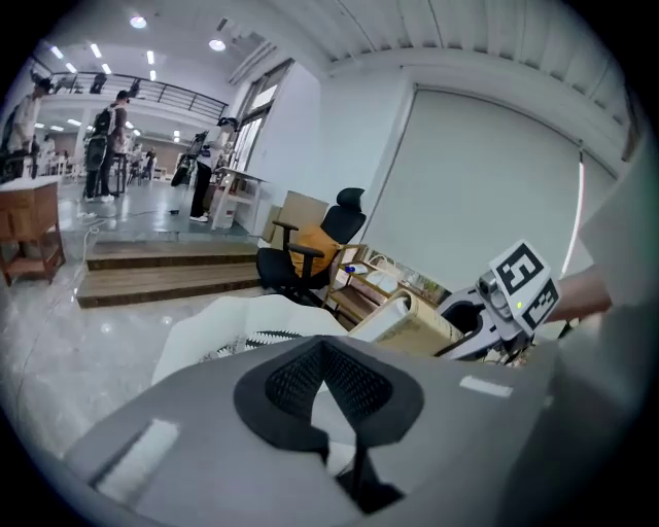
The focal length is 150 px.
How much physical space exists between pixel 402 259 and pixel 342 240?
58.7 cm

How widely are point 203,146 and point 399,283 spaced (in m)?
2.598

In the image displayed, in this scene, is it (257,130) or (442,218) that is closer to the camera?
(442,218)

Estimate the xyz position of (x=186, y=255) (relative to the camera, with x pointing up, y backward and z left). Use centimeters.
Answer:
(5.0, -112.9, 127.2)

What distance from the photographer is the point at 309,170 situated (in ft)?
5.201

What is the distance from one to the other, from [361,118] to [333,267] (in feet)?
4.801

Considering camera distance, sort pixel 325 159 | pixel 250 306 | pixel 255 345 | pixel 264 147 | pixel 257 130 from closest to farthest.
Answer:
1. pixel 255 345
2. pixel 250 306
3. pixel 325 159
4. pixel 264 147
5. pixel 257 130

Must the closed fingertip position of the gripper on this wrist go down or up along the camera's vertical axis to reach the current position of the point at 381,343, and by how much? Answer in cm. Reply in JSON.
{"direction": "down", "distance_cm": 4.6}

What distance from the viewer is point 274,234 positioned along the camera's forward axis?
74.04 inches

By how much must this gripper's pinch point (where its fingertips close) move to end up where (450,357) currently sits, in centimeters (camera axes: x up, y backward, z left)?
(-6.9, -3.8, -14.8)

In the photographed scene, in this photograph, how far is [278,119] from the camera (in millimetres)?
1950

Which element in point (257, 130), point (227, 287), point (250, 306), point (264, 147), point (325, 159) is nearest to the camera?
point (250, 306)

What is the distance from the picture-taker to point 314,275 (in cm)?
110.3

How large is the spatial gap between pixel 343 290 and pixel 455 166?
4.569 ft

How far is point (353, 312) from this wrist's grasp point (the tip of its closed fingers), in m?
0.868

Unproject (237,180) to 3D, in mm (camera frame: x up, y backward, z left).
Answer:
(1253, -2057, 1390)

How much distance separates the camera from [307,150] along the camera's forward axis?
1.597 meters

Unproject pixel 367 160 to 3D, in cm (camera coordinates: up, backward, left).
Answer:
(88.8, -119.8, -34.9)

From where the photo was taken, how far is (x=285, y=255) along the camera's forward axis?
129.9 cm

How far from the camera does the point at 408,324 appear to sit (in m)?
0.153

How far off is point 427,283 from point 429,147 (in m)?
1.286

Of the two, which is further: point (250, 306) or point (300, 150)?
point (300, 150)

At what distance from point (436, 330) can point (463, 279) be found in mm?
1253

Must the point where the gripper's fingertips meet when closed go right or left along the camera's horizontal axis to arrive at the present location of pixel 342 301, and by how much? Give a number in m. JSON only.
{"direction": "right", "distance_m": 0.092}

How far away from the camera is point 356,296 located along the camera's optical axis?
1121mm

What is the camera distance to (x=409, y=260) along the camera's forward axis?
1.244 metres

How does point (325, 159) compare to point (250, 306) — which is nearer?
point (250, 306)
